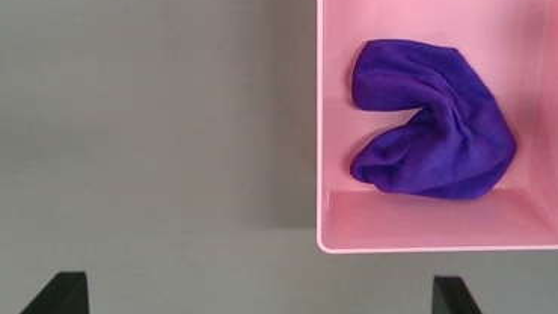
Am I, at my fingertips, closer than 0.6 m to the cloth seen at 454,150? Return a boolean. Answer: True
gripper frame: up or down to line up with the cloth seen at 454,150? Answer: Down
